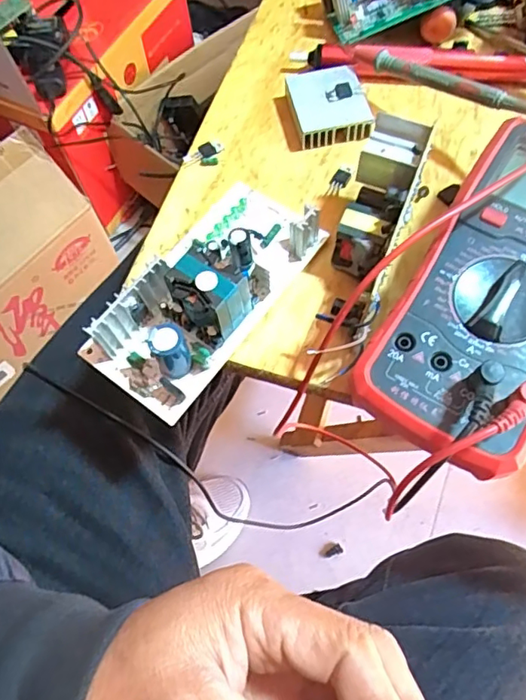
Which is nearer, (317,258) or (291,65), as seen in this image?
(317,258)

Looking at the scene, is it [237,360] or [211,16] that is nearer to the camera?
[237,360]

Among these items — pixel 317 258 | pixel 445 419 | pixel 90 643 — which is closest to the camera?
pixel 90 643

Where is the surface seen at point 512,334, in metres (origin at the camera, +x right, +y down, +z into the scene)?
(0.118, -0.007, 0.256)

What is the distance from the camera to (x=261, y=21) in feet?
1.40

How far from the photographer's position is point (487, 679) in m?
0.36

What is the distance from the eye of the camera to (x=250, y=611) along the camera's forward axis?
0.629ft

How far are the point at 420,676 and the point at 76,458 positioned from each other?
0.27 metres

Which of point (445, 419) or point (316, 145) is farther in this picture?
point (316, 145)

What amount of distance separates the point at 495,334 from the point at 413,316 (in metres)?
0.04

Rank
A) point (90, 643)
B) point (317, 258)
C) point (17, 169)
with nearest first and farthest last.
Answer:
point (90, 643) < point (317, 258) < point (17, 169)

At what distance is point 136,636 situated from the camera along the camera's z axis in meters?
0.19

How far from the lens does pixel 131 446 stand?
1.225 ft

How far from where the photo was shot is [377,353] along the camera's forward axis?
10.33 inches

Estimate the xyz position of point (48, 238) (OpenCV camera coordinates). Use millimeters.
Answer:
(-262, -136, 666)

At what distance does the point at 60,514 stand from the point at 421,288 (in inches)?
10.49

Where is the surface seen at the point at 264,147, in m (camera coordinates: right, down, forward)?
(0.001, -0.138, 0.372)

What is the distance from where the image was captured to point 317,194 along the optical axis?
34.9 centimetres

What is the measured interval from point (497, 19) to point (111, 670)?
1.558 ft

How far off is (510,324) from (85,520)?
281 millimetres

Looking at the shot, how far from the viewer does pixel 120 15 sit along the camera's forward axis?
885mm

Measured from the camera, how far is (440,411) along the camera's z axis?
250 mm
